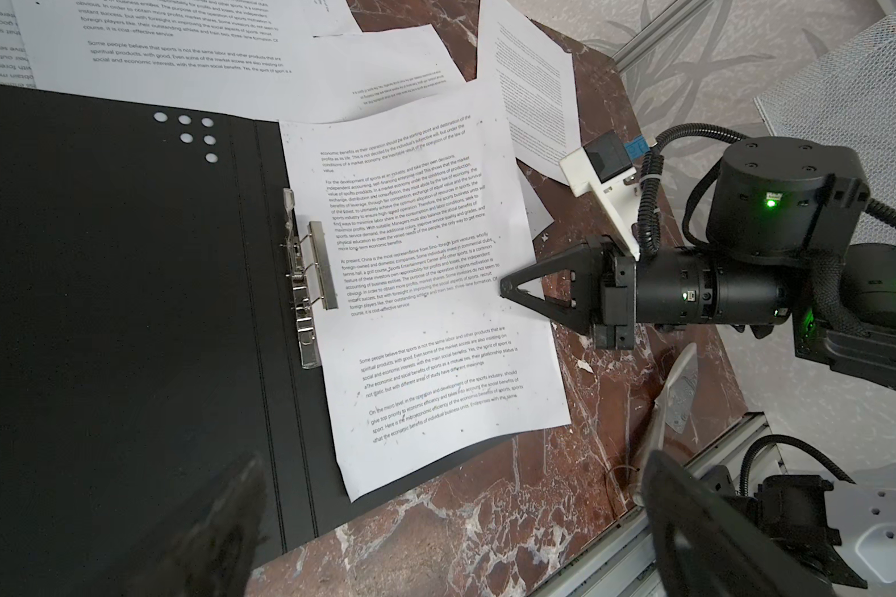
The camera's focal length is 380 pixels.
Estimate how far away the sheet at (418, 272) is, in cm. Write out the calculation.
Real size ≈ 29.7 cm
Edges: (385, 111), (456, 449)
Size in the image = √((456 − 385)² + (449 − 111)²) = 345 px
Depth = focal length × real size ÷ size in the image = 380 × 29.7 ÷ 345 = 32.7 cm
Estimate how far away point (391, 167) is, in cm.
36.1
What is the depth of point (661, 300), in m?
0.282
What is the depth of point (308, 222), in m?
0.322
